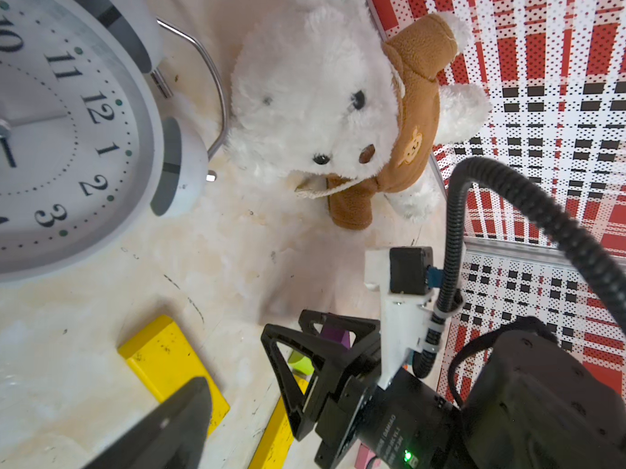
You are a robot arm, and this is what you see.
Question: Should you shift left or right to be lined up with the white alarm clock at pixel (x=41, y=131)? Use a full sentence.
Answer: With the gripper as reference, the white alarm clock at pixel (x=41, y=131) sits to the left.

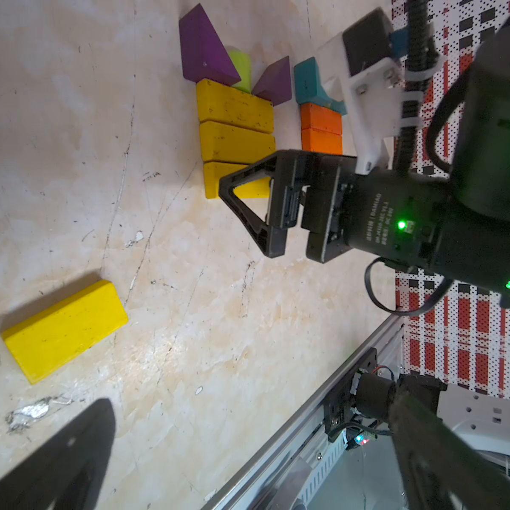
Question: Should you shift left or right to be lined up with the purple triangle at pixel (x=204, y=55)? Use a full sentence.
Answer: With the gripper as reference, the purple triangle at pixel (x=204, y=55) sits to the left.

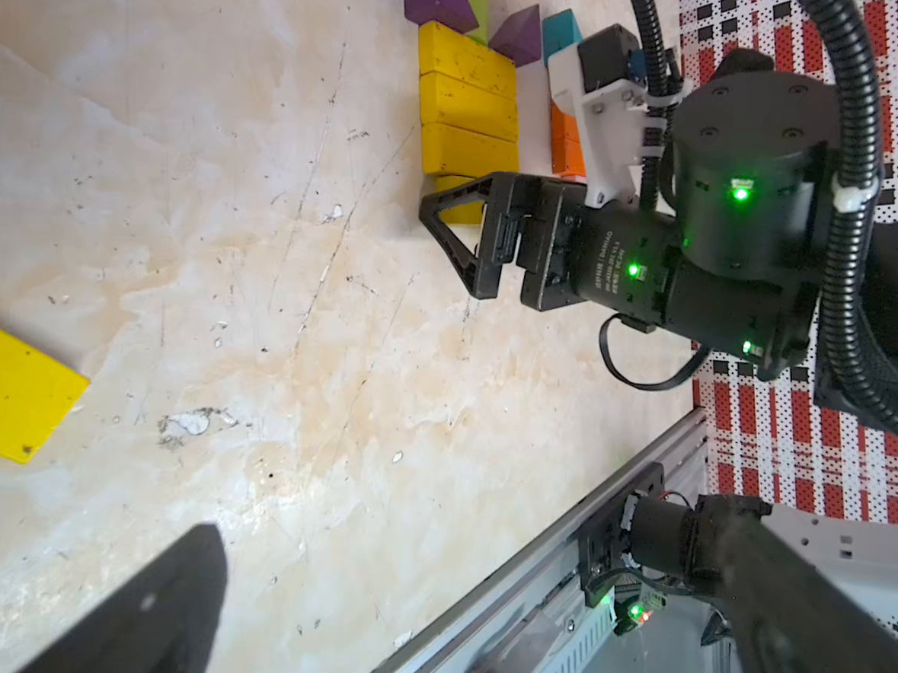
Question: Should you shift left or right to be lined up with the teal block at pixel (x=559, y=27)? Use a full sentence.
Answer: With the gripper as reference, the teal block at pixel (x=559, y=27) sits to the right.

